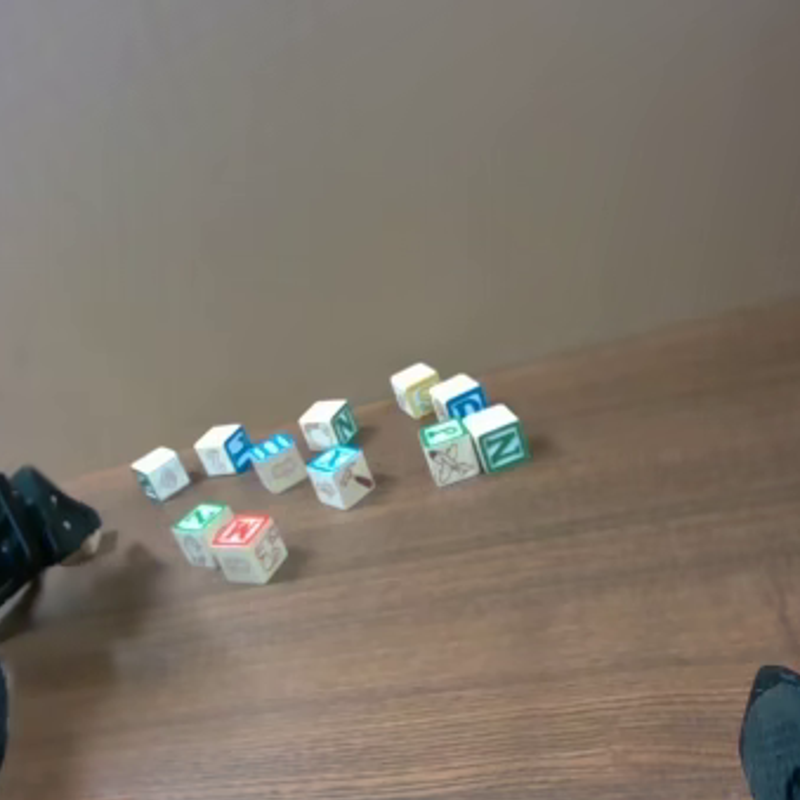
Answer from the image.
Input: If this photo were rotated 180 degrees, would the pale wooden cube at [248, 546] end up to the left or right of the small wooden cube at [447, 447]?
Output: right
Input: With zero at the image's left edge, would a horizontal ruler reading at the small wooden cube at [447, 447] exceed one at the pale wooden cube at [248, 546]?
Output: yes
